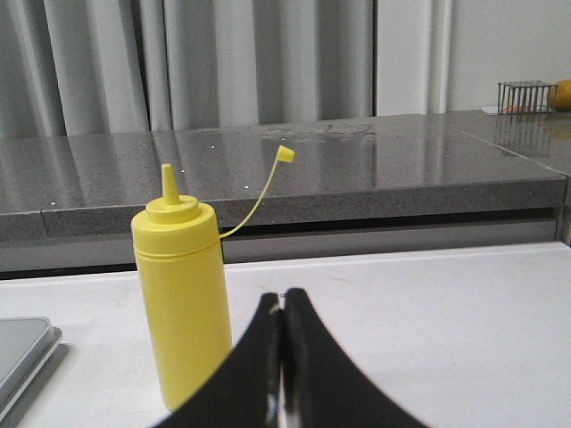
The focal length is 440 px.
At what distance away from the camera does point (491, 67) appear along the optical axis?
45.49 inches

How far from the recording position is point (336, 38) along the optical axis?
114.3 cm

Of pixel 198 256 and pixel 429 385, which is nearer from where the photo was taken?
pixel 198 256

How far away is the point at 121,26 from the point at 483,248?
38.11 inches

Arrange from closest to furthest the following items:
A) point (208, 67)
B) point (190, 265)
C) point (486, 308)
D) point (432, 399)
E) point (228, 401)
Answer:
point (228, 401)
point (190, 265)
point (432, 399)
point (486, 308)
point (208, 67)

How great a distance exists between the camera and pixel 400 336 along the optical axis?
444 millimetres

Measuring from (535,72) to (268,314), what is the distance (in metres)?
1.312

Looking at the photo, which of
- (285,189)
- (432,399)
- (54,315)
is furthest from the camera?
(285,189)

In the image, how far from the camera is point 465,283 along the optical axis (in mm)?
526

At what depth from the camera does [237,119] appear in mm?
1219

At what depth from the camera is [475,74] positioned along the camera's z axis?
1161mm

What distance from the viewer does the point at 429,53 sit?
3.668 feet

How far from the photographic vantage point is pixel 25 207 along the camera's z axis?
58.7 cm

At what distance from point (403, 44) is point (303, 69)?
0.259 metres

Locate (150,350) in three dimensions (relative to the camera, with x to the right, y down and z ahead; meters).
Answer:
(-0.134, 0.149, 0.448)

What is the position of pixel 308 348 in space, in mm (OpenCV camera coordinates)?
(5, 27, 83)

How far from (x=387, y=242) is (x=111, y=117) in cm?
87.9

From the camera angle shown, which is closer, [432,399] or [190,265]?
[190,265]

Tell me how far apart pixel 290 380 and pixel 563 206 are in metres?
0.627

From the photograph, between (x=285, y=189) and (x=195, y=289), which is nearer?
(x=195, y=289)

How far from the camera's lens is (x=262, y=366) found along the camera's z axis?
0.253ft

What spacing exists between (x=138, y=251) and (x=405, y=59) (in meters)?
1.009

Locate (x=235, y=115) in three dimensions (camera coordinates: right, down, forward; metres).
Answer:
(-0.132, -0.245, 1.221)
